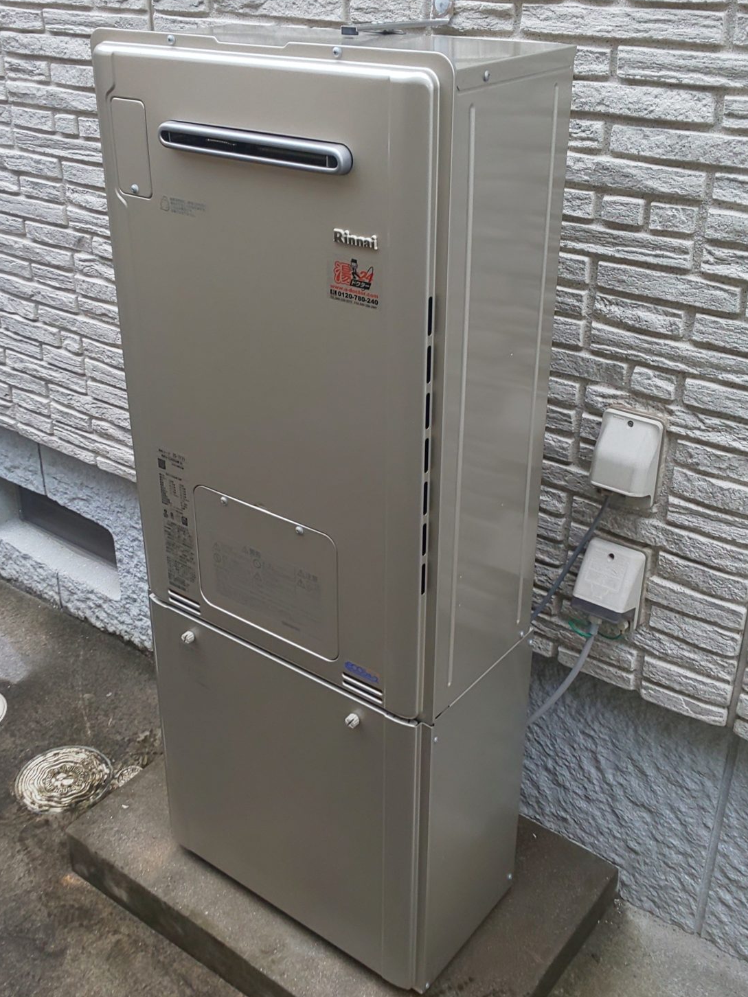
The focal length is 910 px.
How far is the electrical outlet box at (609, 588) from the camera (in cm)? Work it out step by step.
Edge pixels: (616, 542), (599, 620)
Actual span ≈ 11.0 cm
Span in pixels = √((616 − 599)² + (620 − 542)²) = 80 px
Depth = focal length × actual span ÷ span in pixels = 910 × 11.0 ÷ 80 = 125.1 cm
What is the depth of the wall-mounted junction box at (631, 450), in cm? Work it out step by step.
Edge pixels: (638, 414), (618, 495)
Actual span ≈ 10.7 cm
Span in pixels = √((638 − 618)² + (495 − 414)²) = 83 px
Depth = focal length × actual span ÷ span in pixels = 910 × 10.7 ÷ 83 = 117.3 cm
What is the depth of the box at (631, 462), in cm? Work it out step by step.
Edge pixels: (639, 415), (619, 495)
Actual span ≈ 10.7 cm
Span in pixels = √((639 − 619)² + (495 − 415)²) = 82 px
Depth = focal length × actual span ÷ span in pixels = 910 × 10.7 ÷ 82 = 118.7 cm
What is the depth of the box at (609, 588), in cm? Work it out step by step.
Edge pixels: (614, 542), (599, 620)
Actual span ≈ 11.0 cm
Span in pixels = √((614 − 599)² + (620 − 542)²) = 79 px
Depth = focal length × actual span ÷ span in pixels = 910 × 11.0 ÷ 79 = 126.7 cm
